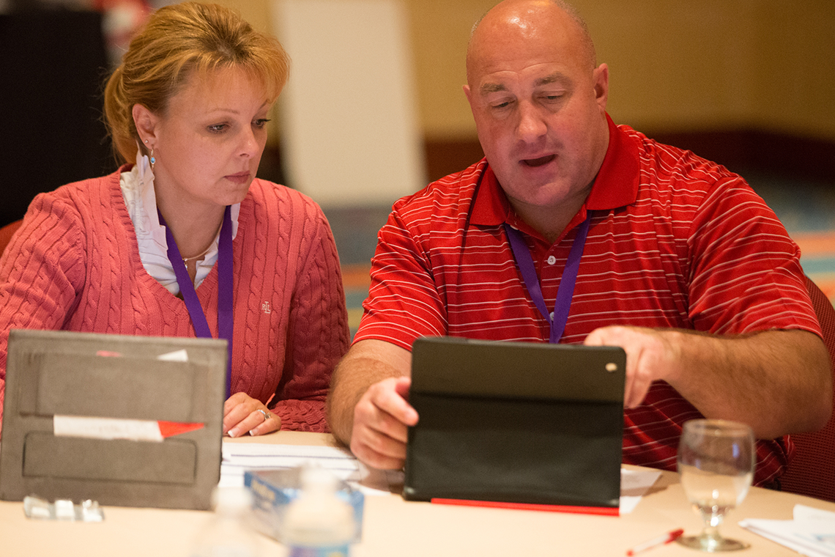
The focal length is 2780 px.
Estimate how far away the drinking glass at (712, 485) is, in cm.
310.5
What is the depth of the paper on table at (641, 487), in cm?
330.9
